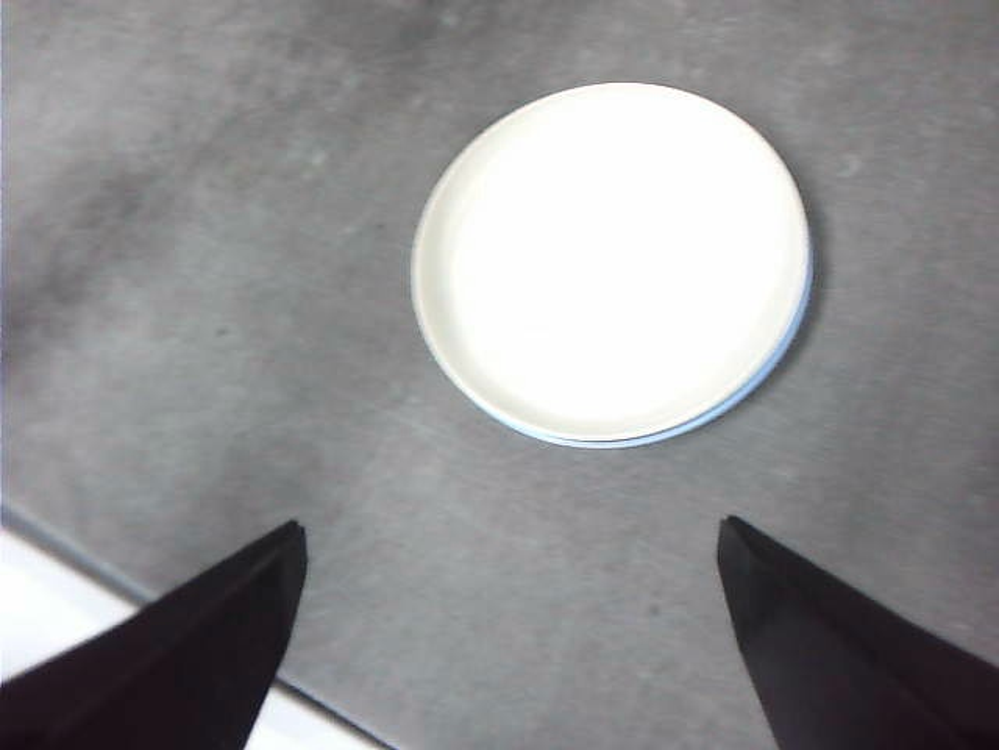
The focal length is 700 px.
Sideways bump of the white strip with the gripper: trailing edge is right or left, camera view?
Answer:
right
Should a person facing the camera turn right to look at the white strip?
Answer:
yes
